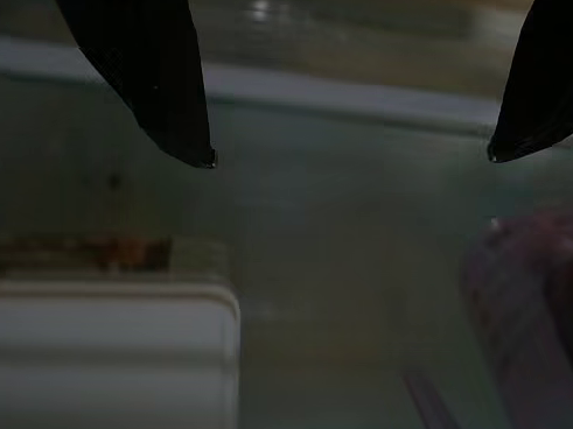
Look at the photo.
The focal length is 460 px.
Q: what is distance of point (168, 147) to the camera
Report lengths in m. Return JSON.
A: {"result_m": 0.095}
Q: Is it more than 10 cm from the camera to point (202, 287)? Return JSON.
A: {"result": true}
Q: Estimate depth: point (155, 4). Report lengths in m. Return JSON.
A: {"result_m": 0.073}
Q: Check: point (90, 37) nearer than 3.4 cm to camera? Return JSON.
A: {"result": false}
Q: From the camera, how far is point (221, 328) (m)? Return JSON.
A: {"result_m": 0.215}
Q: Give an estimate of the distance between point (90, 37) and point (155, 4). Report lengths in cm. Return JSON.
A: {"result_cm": 1.1}
